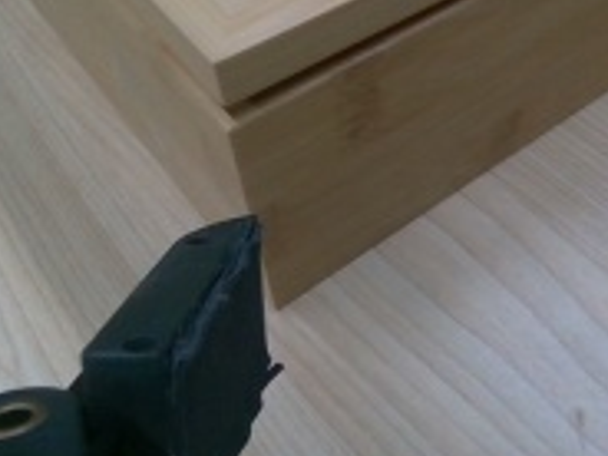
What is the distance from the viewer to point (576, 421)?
17.3 centimetres

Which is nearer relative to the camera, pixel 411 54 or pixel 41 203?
pixel 411 54

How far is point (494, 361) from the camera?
0.184m

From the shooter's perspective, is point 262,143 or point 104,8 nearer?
point 262,143

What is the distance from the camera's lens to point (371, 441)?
6.94 inches

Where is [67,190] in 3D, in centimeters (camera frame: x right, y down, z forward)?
(-7.0, -1.2, 22.8)

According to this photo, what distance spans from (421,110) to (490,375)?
0.070 m

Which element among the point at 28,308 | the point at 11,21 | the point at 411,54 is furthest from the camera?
the point at 11,21

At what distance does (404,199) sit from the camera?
7.79 inches

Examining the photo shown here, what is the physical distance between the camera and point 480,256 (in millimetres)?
202

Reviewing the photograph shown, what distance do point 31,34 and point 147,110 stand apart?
0.095 metres

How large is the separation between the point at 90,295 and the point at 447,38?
0.391 feet

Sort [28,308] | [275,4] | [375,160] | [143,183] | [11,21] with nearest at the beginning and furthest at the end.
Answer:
[275,4]
[375,160]
[28,308]
[143,183]
[11,21]

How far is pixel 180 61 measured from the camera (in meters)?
0.144

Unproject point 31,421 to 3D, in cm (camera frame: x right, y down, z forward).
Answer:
(-2.4, 1.7, 6.9)

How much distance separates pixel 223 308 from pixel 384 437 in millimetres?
108

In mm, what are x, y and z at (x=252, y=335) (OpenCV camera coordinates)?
(-6, 13, 92)

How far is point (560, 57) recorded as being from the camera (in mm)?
196

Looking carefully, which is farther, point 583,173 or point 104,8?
point 583,173

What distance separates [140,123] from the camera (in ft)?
0.726

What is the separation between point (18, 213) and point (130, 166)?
34 mm

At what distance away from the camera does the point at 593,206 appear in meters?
0.207

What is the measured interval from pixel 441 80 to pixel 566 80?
62 millimetres
